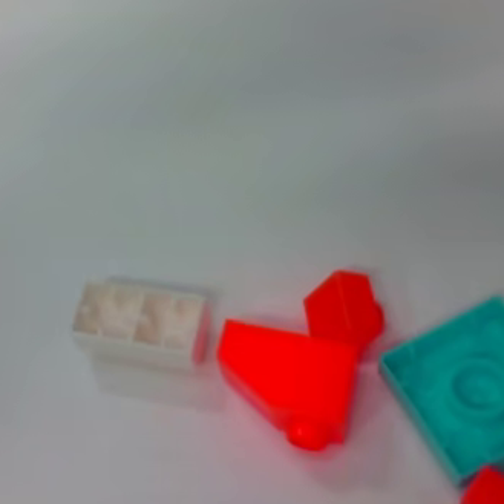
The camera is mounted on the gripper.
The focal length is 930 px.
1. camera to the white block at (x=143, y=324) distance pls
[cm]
22.4cm.
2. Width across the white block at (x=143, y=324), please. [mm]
19mm.
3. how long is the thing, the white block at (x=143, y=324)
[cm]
3.3cm.
